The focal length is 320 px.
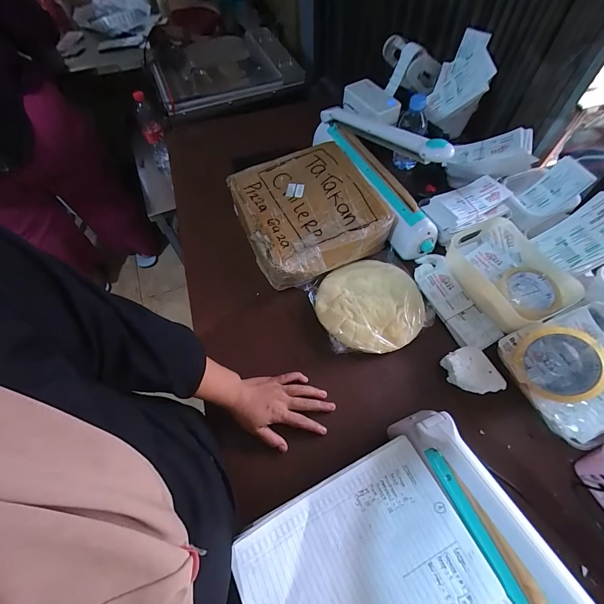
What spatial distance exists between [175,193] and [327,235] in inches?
30.42

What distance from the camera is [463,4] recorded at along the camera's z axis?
33.52 inches

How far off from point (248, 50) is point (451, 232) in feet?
2.381

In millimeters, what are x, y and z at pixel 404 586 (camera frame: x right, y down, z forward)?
(108, 302, 344)

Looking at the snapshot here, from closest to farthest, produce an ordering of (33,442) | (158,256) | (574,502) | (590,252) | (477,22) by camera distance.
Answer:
(33,442)
(574,502)
(590,252)
(477,22)
(158,256)

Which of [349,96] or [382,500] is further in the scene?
[349,96]

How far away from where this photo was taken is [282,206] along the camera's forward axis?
0.632m

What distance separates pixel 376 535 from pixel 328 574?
0.066 m

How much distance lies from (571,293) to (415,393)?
0.325 metres

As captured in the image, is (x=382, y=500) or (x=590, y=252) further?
(x=590, y=252)

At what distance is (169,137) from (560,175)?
1.001 m

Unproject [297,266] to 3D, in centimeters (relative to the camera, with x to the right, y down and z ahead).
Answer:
(-0.9, -6.2, 57.1)

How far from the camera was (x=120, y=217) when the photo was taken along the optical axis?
141.1 cm

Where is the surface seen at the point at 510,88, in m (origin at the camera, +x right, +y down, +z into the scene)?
(0.487, -0.498, 0.758)

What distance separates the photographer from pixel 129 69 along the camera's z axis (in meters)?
1.078

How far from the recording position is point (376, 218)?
602 mm

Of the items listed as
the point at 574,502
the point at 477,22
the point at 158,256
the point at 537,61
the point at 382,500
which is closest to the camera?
the point at 382,500

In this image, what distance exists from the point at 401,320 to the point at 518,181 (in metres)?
0.423

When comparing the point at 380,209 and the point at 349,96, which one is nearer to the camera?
the point at 380,209

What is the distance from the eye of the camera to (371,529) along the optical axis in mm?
369

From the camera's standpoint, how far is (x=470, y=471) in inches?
14.21

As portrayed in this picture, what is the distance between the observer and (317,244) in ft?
1.896

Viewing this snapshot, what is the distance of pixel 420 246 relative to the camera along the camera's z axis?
2.029 feet
